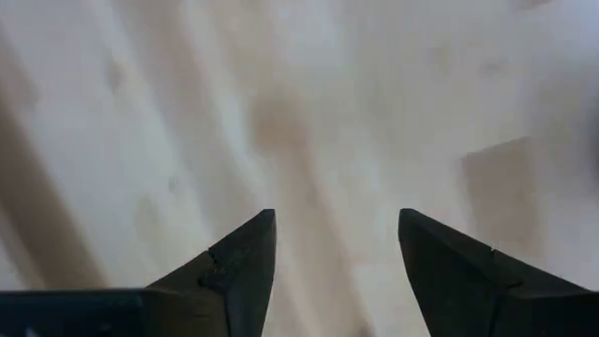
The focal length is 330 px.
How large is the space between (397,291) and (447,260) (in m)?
0.166

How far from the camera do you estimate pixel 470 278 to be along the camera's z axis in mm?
66

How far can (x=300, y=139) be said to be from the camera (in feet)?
0.650

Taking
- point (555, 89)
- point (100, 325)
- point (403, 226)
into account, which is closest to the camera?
point (100, 325)

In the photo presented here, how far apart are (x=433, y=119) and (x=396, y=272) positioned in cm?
10.5

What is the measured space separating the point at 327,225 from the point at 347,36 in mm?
115

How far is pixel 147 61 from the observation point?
190mm

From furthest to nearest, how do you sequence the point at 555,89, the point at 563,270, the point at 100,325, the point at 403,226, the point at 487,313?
the point at 563,270 > the point at 555,89 > the point at 403,226 > the point at 487,313 > the point at 100,325

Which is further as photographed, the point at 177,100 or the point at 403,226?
the point at 177,100

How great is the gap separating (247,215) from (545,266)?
0.204 m

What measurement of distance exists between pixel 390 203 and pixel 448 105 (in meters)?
0.068

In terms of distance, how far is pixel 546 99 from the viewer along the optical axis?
7.33 inches

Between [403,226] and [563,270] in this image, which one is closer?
[403,226]

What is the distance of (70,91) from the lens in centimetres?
19.6

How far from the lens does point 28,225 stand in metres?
0.219

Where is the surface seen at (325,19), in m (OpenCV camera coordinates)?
(0.014, -0.083, 0.180)

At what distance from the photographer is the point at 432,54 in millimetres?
182

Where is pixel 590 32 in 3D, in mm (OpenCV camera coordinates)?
(163, -76, 176)

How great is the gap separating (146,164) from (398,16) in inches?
6.82

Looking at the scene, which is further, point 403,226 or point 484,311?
point 403,226

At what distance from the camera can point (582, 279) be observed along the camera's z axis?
0.217 metres

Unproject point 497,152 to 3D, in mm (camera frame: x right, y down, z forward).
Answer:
(122, -10, 196)

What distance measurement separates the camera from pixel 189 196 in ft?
0.689
